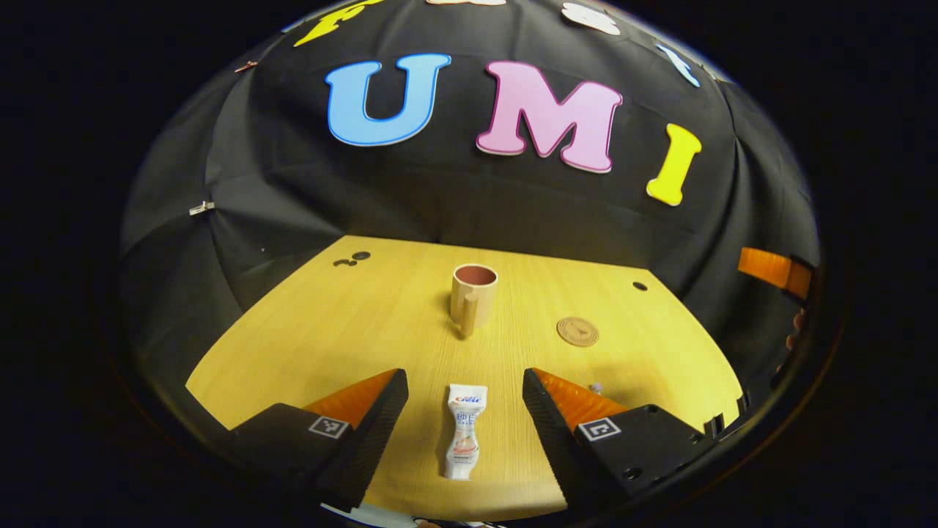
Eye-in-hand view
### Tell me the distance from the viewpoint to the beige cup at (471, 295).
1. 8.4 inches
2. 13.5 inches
2

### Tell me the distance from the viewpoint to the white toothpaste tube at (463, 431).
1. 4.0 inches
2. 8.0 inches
2

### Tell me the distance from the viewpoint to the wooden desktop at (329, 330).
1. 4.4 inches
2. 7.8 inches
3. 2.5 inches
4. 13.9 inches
4

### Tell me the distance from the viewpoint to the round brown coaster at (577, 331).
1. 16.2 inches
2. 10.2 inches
1

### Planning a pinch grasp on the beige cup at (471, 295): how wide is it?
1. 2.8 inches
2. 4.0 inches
1

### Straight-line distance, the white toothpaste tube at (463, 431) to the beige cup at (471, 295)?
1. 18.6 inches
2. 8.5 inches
2

